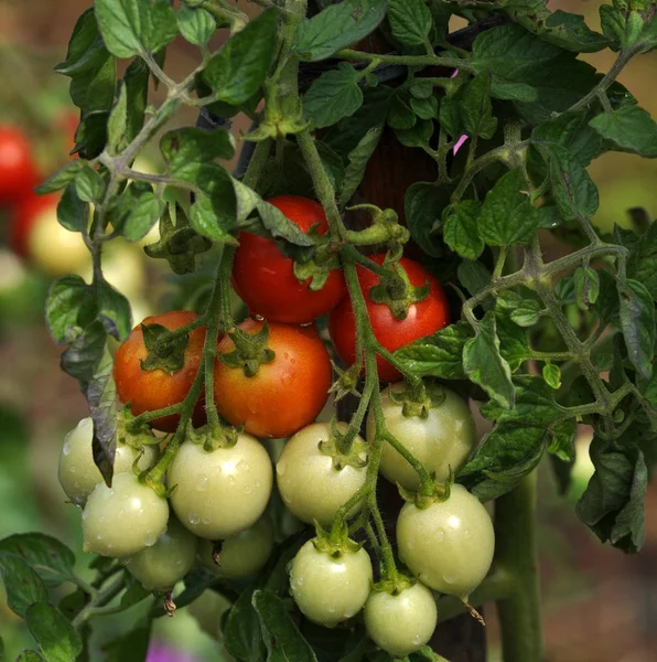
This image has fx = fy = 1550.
Estimate the camera's range to the cherry tomato seen at column 278, row 270. (Unit: m) 0.450 m, roughly.
Camera-to-green leaf seen at column 96, row 390 range in m? The green leaf seen at column 96, row 390 sits about 0.421 m away.
Please tell me the depth of the red tomato seen at column 386, row 320 as seen from the camera. (Unit: m) About 0.463 m.
What's the camera depth reading for the tomato cluster seen at column 311, row 454 in m? 0.450 m.
The unripe green tomato seen at column 448, row 542 is how far from the camera in m? Roughly 0.440 m.
Please tell me the depth of the pale green tomato seen at column 426, row 437 as seen from the camera. (Unit: m) I'd say 0.454 m.
